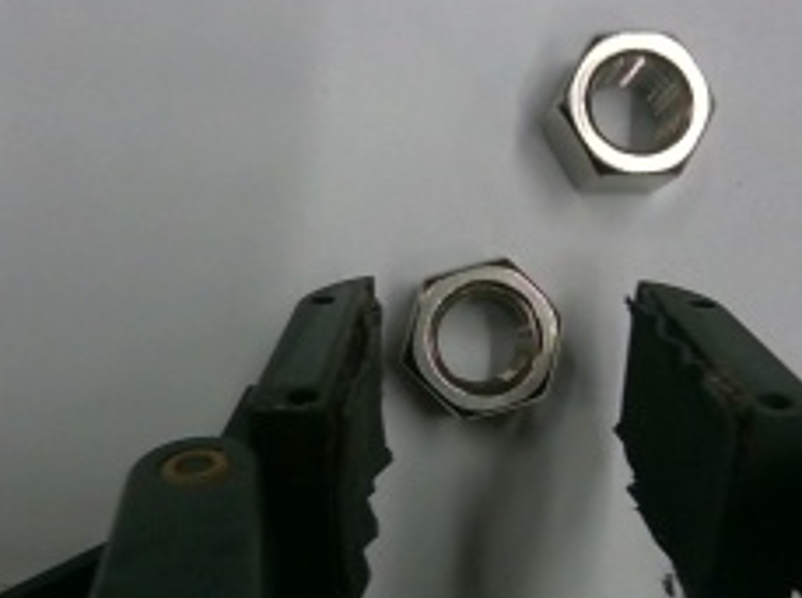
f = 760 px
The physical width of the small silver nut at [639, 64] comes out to 2.1 cm.
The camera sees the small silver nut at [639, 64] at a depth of 11.2 cm.
